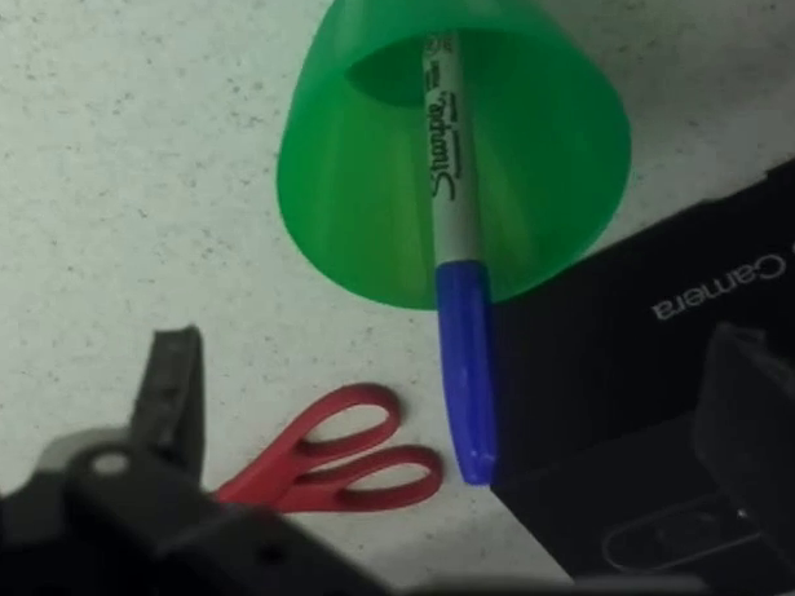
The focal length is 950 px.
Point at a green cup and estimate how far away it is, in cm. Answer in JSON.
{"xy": [358, 204], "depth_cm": 24.9}
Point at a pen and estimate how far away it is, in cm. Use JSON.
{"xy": [456, 246], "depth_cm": 22.3}
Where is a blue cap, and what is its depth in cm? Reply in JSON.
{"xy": [468, 369], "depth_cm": 21.3}
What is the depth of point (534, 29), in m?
0.186
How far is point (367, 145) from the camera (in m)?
0.268
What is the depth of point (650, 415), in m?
0.263
